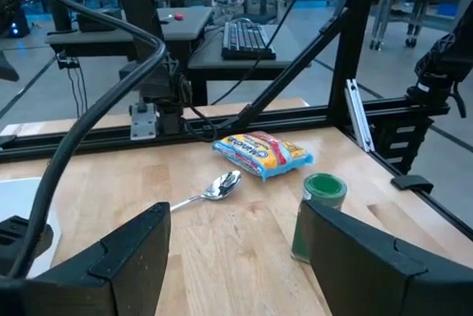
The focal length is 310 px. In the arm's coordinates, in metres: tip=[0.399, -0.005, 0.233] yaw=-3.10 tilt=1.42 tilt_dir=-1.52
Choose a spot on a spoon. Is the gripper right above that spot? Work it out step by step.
Spoon: at (222, 187)
Where the gripper would land: below the picture
Offset right in the picture: about 0.007 m
Offset up in the picture: about 0.310 m
Picture right, in the arm's axes = (cos(yaw), sin(yaw)) = (cos(-3.10), sin(-3.10)) = (-0.999, -0.042)
Picture up, in the arm's axes = (-sin(yaw), cos(yaw)) = (0.042, -0.999)
Move = offset right * picture right + offset up * picture up = 0.007 * (-0.999, -0.042) + 0.310 * (0.042, -0.999) = (0.006, -0.310) m
Goal = tip + move = (0.399, -0.005) + (0.006, -0.310) = (0.405, -0.315) m
Length of the move = sqrt(0.006^2 + (-0.310)^2) = 0.310 m
Lined up (within 0.02 m)? 0.310 >= 0.02, so no
